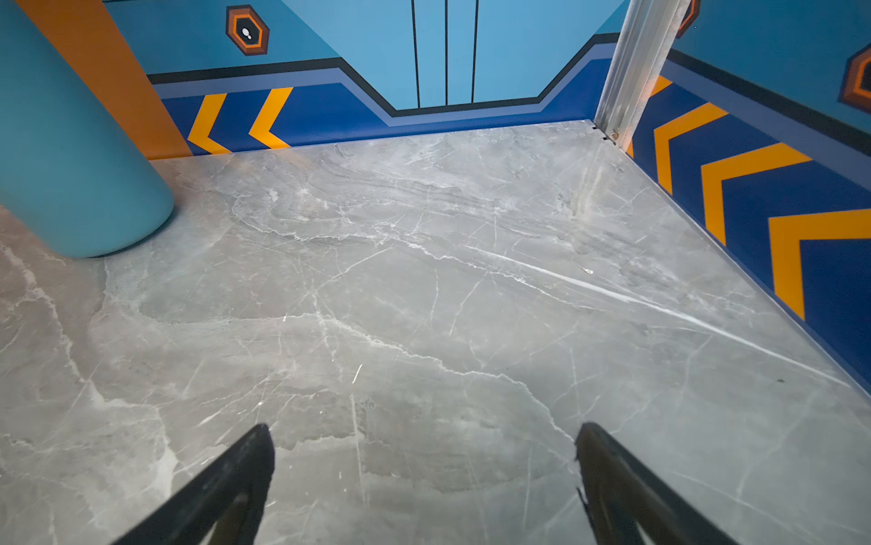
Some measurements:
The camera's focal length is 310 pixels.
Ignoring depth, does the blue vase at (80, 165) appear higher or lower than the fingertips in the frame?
higher

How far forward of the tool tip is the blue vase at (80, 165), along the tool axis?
17.7 cm

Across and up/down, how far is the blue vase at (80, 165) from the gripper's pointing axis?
left: 25.7 cm, up: 4.5 cm

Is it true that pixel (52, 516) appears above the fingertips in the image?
no

